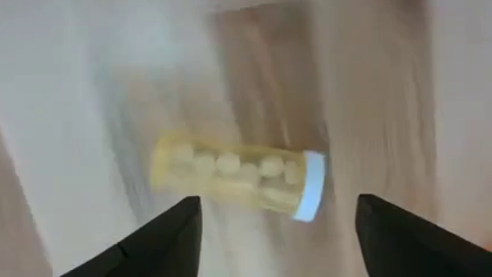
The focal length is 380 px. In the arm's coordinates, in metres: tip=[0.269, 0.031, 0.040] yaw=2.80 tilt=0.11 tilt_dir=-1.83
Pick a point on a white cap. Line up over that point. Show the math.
White cap: at (312, 196)
Spot straight below the gripper: (270, 165)
Offset right in the image ≈ 0.017 m
Offset up in the image ≈ -0.012 m
Image right, in the arm's axes = (cos(yaw), sin(yaw)) = (cos(2.80), sin(2.80)) = (-0.942, 0.335)
Image up, in the arm's axes = (-sin(yaw), cos(yaw)) = (-0.335, -0.942)
Move = offset right * image right + offset up * image up = 0.017 * (-0.942, 0.335) + (-0.012) * (-0.335, -0.942) = (-0.012, 0.017) m
New position = tip + move = (0.269, 0.031) + (-0.012, 0.017) = (0.257, 0.048) m
Length of the move = sqrt((-0.012)^2 + 0.017^2) = 0.021 m
Lined up before the move (within 0.02 m)? 0.021 >= 0.02, so no
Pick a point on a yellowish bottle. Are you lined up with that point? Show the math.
Yellowish bottle: at (265, 177)
Spot straight below the gripper: (270, 165)
Offset right in the image ≈ -0.002 m
Offset up in the image ≈ -0.005 m
Image right, in the arm's axes = (cos(yaw), sin(yaw)) = (cos(2.80), sin(2.80)) = (-0.942, 0.335)
Image up, in the arm's axes = (-sin(yaw), cos(yaw)) = (-0.335, -0.942)
Move = offset right * image right + offset up * image up = -0.002 * (-0.942, 0.335) + (-0.005) * (-0.335, -0.942) = (0.004, 0.004) m
New position = tip + move = (0.269, 0.031) + (0.004, 0.004) = (0.273, 0.035) m
Length of the move = sqrt(0.004^2 + 0.004^2) = 0.006 m
Lined up (within 0.02 m)? 0.006 < 0.02, so yes
